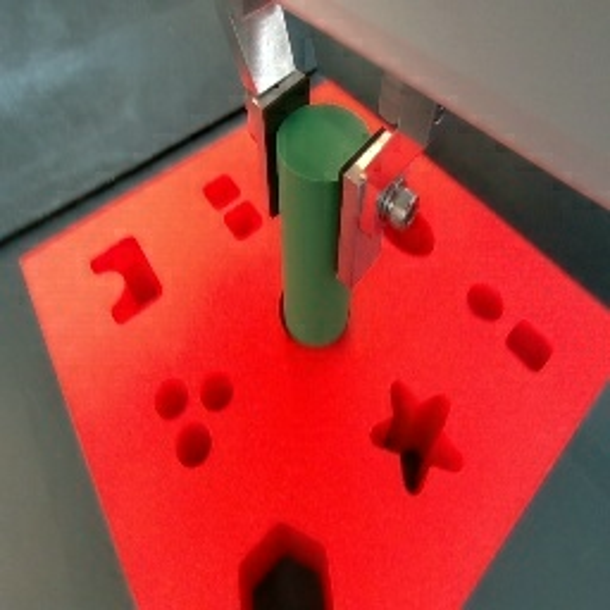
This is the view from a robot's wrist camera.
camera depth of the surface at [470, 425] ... 16 cm
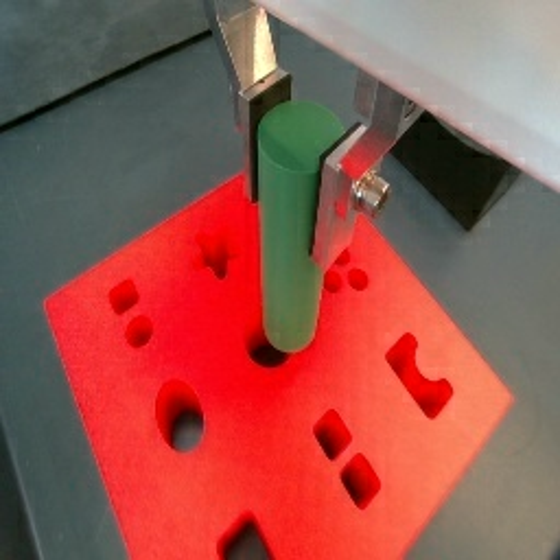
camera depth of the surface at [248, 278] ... 25 cm
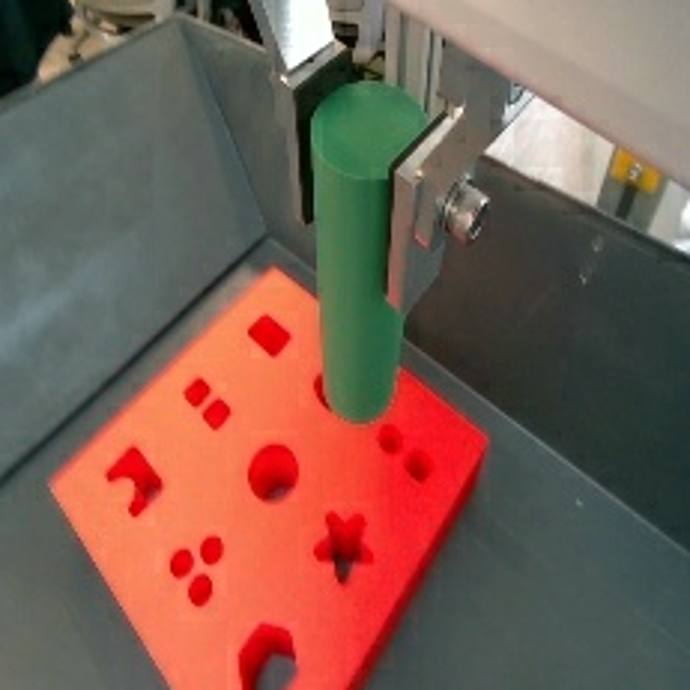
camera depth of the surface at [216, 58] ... 49 cm
